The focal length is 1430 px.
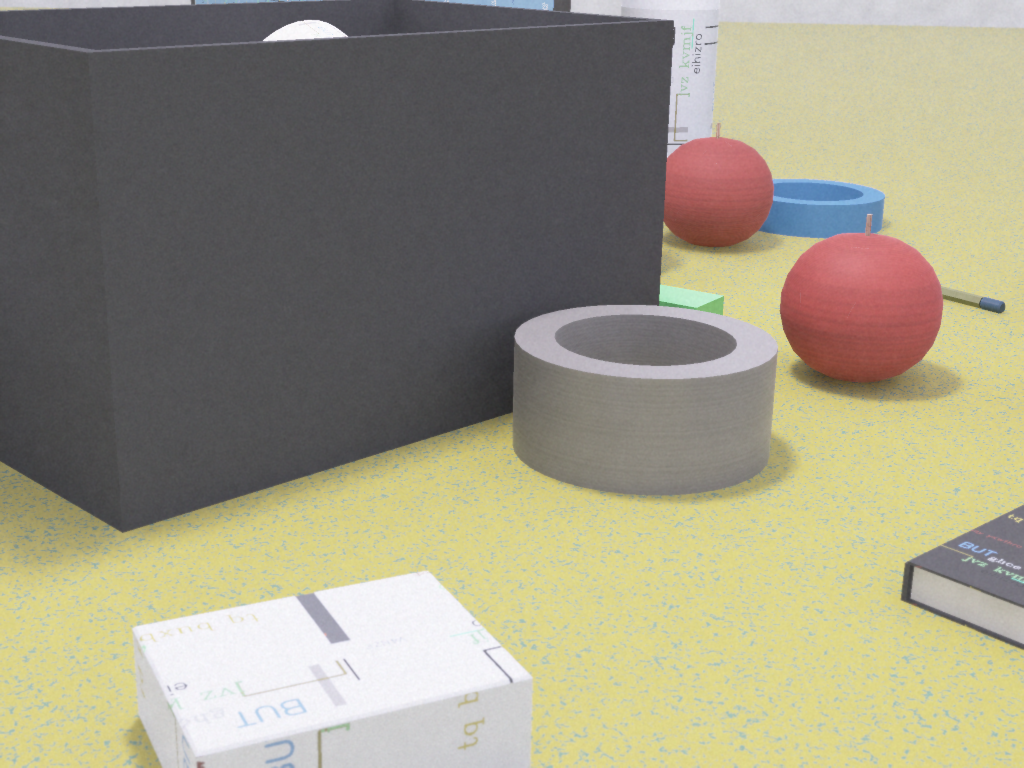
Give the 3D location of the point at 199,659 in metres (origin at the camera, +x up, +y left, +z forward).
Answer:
(-0.072, 0.082, 0.373)

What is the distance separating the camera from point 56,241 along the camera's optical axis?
0.506m

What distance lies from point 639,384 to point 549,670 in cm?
15.0

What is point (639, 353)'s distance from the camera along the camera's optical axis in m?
0.637

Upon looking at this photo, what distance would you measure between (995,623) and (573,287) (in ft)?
0.884

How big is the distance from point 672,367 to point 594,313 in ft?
0.270

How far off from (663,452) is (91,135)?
240 millimetres

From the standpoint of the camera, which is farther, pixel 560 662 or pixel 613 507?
pixel 613 507

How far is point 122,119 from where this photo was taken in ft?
1.565

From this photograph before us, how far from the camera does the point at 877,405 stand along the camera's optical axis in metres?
0.668

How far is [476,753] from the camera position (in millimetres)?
368

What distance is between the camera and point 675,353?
0.633m

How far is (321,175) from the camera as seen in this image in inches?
21.30

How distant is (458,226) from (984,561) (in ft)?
0.827

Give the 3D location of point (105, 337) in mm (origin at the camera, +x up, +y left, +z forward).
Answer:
(16, 141, 494)

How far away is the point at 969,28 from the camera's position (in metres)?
3.130

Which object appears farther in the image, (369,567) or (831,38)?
(831,38)

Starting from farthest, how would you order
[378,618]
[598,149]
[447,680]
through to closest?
[598,149], [378,618], [447,680]

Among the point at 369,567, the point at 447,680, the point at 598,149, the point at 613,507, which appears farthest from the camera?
the point at 598,149

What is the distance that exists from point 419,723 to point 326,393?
0.761ft

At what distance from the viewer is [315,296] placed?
1.814 ft

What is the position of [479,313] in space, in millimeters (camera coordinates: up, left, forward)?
(31, 14, 619)

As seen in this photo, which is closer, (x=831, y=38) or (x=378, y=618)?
(x=378, y=618)
